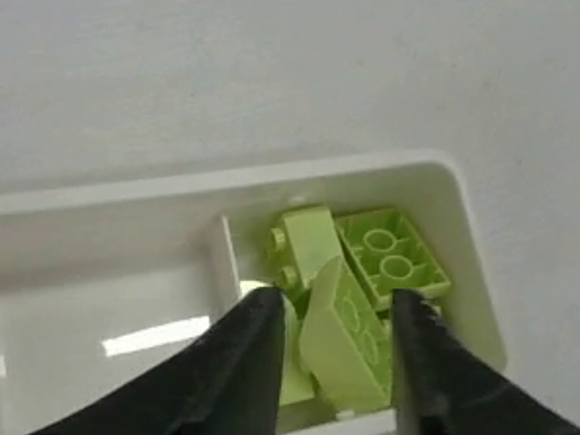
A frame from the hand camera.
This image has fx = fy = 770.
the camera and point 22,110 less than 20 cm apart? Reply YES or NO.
NO.
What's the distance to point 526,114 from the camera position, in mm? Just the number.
383
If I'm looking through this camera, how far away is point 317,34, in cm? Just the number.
37.0
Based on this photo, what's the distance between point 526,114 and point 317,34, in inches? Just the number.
4.5
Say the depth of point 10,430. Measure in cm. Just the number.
28.0
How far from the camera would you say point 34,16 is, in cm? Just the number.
34.2
